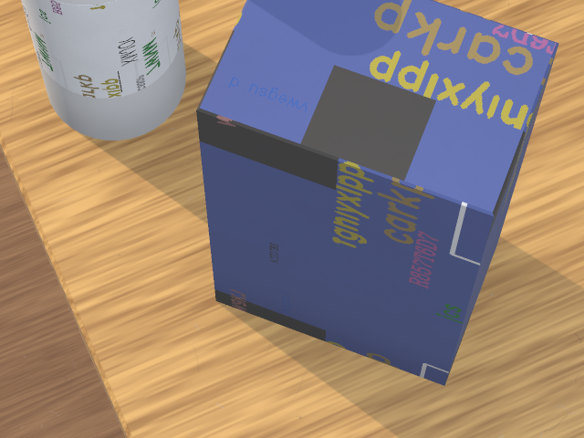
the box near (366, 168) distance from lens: 540 mm
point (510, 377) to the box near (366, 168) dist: 189 mm
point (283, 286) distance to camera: 663 mm
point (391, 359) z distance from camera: 692 mm
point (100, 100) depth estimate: 703 mm
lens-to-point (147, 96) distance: 710 mm
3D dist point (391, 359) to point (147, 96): 145 mm
